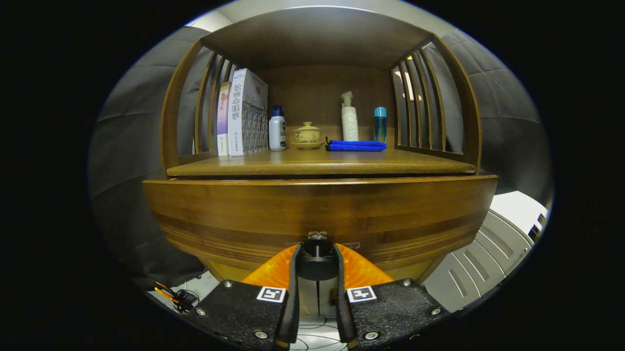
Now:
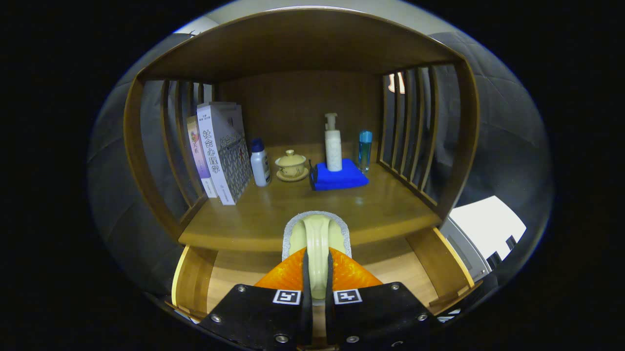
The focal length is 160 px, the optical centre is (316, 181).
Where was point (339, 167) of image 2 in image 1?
[355, 139]
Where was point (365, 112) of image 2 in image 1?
[379, 100]
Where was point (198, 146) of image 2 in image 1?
[225, 103]
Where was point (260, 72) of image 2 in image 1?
[287, 64]
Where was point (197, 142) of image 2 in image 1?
[225, 100]
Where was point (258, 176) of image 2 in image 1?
[273, 137]
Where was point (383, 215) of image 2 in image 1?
[405, 159]
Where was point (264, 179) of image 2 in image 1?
[279, 142]
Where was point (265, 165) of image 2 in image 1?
[282, 129]
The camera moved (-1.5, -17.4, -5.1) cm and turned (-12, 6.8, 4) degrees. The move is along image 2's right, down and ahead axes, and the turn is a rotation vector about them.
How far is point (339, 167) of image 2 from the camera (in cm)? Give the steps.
Same point in image 1: (355, 139)
Lens distortion: too large to triangulate
Estimated depth ≈ 44.3 cm
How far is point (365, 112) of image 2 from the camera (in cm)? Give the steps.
Same point in image 1: (379, 100)
Lens distortion: too large to triangulate
Estimated depth ≈ 44.7 cm
